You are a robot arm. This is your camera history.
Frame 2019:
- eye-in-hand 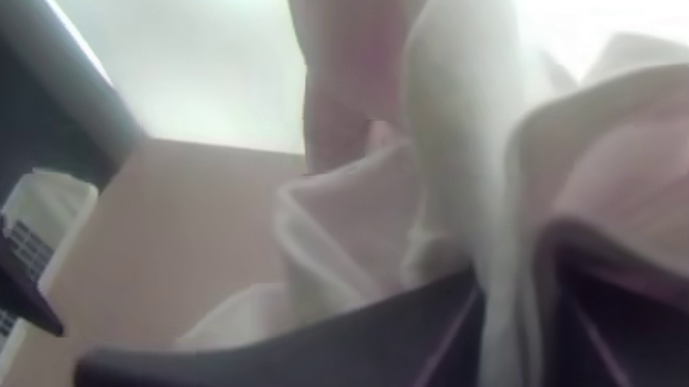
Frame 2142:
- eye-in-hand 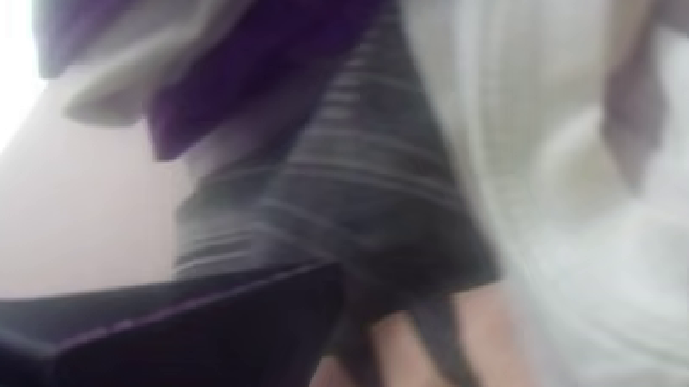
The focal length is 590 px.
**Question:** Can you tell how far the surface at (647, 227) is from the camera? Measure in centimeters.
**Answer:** 10.2

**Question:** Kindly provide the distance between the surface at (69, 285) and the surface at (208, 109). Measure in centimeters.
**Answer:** 27.6

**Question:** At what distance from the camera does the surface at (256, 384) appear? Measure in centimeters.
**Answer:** 8.8

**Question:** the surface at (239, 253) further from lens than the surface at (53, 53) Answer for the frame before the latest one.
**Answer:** No.

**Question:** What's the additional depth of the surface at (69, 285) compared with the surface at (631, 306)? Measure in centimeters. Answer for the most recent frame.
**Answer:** 35.1

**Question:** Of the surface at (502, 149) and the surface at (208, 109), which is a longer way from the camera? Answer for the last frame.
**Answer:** surface at (208, 109)

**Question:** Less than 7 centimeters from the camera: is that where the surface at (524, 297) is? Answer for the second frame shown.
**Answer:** No.

